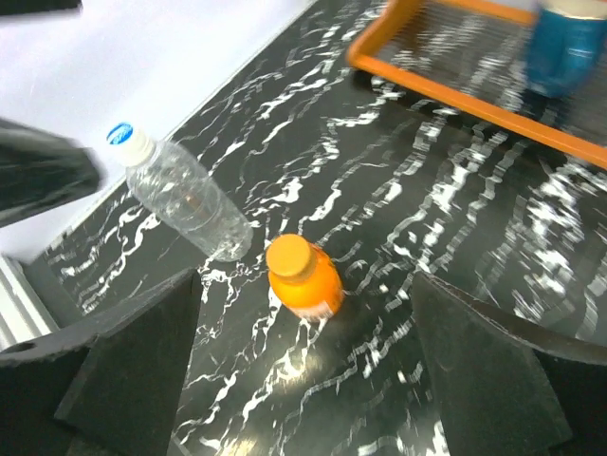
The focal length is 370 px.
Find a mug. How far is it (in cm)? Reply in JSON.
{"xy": [567, 38], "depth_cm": 35.4}
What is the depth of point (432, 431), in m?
0.332
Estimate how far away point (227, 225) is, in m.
0.404
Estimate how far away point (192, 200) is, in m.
0.346
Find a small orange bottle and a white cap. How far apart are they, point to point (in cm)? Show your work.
Small orange bottle: pixel (304, 279), depth: about 31.9 cm
White cap: pixel (131, 146), depth: about 28.6 cm
Difference across the image: about 17.2 cm
Depth difference = 31.9 - 28.6 = 3.3 cm
Total distance = sqrt(difference across the image^2 + depth difference^2) = sqrt(17.2^2 + 3.3^2) = 17.5 cm
